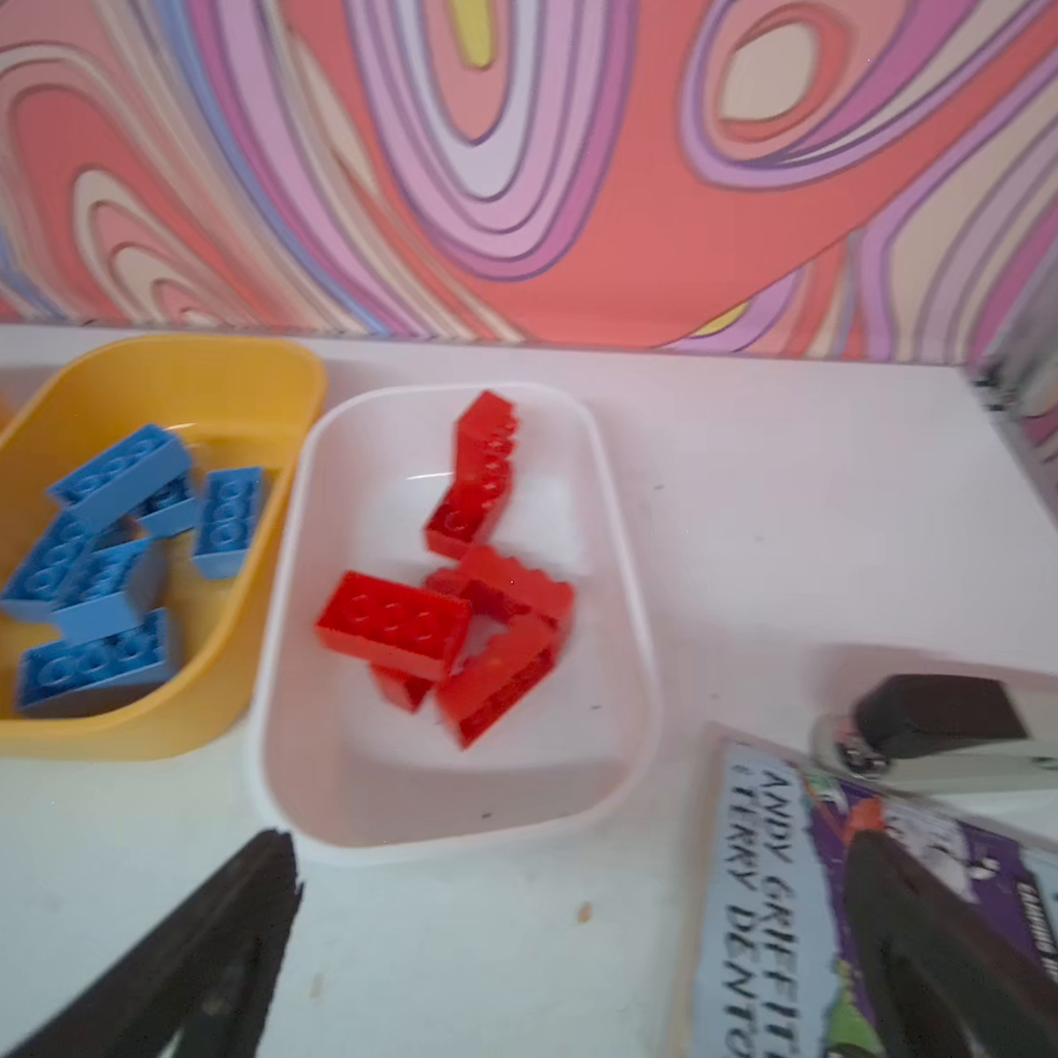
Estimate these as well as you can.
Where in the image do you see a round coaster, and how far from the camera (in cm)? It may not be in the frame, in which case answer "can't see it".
can't see it

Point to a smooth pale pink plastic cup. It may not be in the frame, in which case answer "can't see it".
can't see it

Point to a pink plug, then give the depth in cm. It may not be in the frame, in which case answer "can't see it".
can't see it

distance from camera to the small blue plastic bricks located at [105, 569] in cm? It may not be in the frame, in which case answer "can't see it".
31.4

